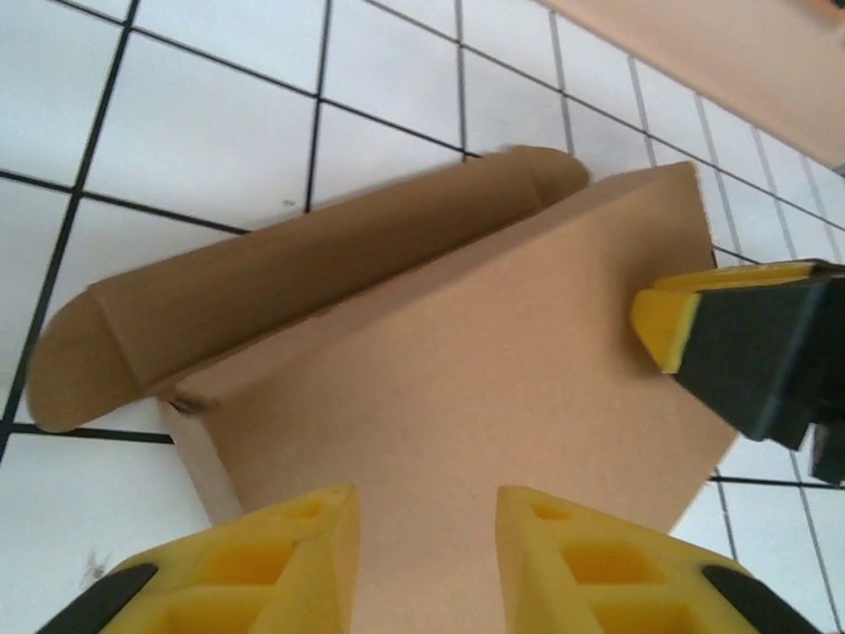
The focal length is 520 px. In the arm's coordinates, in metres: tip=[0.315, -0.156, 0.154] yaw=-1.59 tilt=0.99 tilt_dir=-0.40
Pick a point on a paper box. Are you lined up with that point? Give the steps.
Paper box: pixel (441, 382)
Where the gripper would land if it went straight down: (246, 535)
Error right in the image ~ 0.037 m
Error up in the image ~ 0.045 m
Image right, in the arm's axes = (cos(yaw), sin(yaw)) = (cos(-1.59), sin(-1.59)) = (-0.019, -1.000)
Image up, in the arm's axes = (-sin(yaw), cos(yaw)) = (1.000, -0.019)
Move = error right * image right + error up * image up = 0.037 * (-0.019, -1.000) + 0.045 * (1.000, -0.019) = (0.044, -0.038) m
New position = tip + move = (0.315, -0.156) + (0.044, -0.038) = (0.359, -0.194) m
Length of the move = sqrt(0.044**2 + (-0.038)**2) = 0.058 m
Lined up (within 0.02 m)? 0.058 >= 0.02, so no
